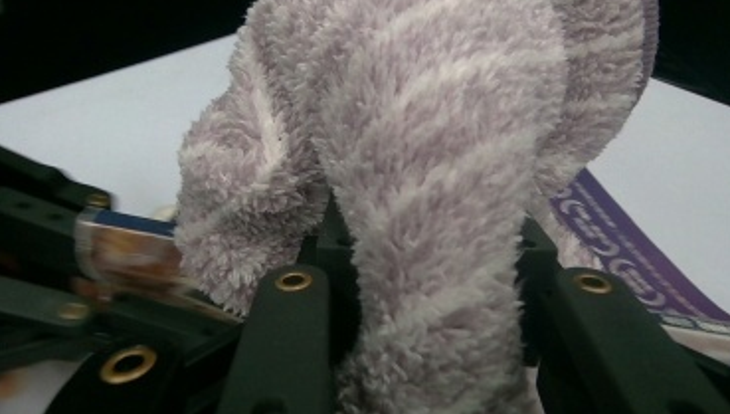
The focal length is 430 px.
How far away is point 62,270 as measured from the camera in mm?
147

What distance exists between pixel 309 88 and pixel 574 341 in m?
0.060

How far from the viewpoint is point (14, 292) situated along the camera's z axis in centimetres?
12.3

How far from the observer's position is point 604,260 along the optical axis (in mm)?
220

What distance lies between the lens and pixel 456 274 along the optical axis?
0.218 feet

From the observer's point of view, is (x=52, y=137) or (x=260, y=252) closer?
(x=260, y=252)

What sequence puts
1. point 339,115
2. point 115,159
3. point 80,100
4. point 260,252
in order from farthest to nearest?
point 80,100 → point 115,159 → point 260,252 → point 339,115

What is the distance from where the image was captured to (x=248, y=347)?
5.7 cm

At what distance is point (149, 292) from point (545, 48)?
13.2 centimetres

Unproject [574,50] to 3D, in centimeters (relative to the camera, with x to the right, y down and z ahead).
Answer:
(4.0, -3.0, 8.0)

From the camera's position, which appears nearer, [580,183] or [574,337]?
[574,337]

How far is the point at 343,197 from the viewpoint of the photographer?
0.075 meters

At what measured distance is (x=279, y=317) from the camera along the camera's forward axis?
6.3cm

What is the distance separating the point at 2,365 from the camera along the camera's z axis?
11.4 cm

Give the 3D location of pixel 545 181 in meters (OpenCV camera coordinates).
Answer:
(0.042, -0.006, 0.098)

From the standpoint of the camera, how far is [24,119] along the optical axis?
33.7cm

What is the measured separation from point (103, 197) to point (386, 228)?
13.0 centimetres

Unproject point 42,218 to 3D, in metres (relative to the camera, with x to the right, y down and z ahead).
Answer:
(-0.101, 0.004, 0.138)

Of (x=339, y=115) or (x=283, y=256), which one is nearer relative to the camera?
(x=339, y=115)

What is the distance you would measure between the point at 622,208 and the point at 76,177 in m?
0.342

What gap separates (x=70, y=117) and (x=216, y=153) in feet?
1.062

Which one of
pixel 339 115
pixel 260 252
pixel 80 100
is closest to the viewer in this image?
pixel 339 115

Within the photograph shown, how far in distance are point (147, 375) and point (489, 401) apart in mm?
50
